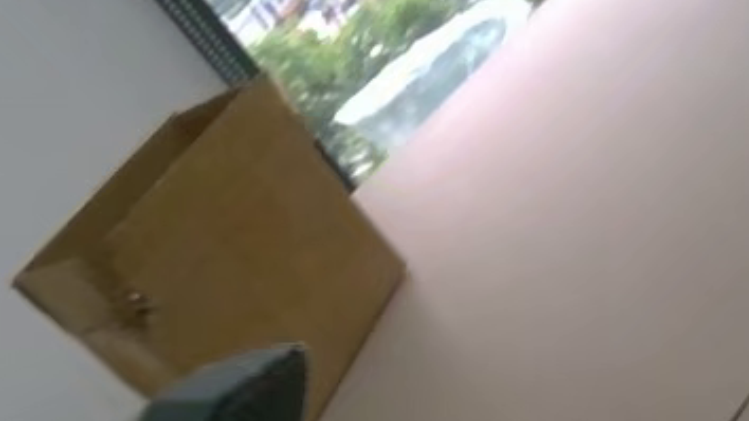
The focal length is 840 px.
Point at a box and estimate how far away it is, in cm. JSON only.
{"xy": [223, 246], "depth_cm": 39.6}
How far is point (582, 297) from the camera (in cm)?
36.7
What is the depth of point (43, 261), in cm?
42.4
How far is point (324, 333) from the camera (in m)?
0.44
